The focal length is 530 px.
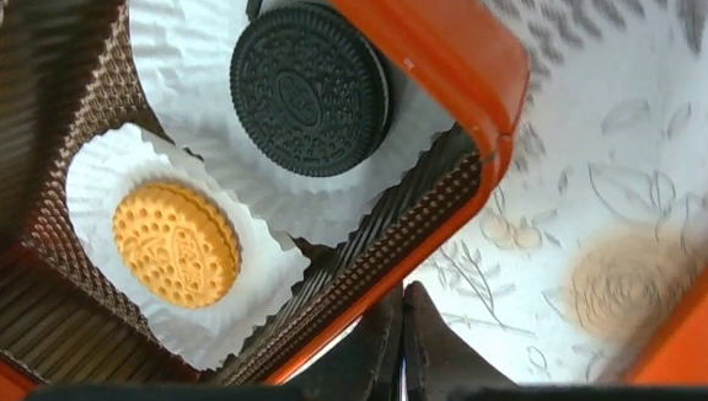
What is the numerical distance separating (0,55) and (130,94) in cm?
3.6

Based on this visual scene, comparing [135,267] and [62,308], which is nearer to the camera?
[135,267]

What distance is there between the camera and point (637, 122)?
0.13 meters

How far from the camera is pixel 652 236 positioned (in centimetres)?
14.5

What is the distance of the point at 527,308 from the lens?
6.74 inches

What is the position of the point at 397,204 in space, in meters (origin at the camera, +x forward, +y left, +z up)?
(0.140, -0.012, -0.001)

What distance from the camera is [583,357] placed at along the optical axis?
0.17 m

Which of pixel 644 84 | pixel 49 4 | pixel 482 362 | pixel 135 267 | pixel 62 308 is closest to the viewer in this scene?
pixel 482 362

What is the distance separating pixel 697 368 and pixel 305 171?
0.14m

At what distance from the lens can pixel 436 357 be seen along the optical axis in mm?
86

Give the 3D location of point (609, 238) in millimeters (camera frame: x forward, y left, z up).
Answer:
(150, -75, -11)

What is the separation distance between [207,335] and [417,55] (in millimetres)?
152

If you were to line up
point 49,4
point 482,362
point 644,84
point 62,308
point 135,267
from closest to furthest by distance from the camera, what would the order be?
point 482,362
point 644,84
point 49,4
point 135,267
point 62,308

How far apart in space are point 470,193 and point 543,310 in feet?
0.26

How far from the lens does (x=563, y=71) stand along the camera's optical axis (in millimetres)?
134

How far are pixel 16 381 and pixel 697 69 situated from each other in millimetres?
250

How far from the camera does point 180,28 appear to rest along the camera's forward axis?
159 mm

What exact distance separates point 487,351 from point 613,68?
10.6 centimetres

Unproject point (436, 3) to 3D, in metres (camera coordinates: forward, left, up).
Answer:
(0.104, -0.016, 0.039)

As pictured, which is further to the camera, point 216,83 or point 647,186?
point 216,83

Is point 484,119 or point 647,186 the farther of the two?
point 647,186

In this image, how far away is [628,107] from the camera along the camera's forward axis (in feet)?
0.43

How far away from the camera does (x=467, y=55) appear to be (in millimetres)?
97
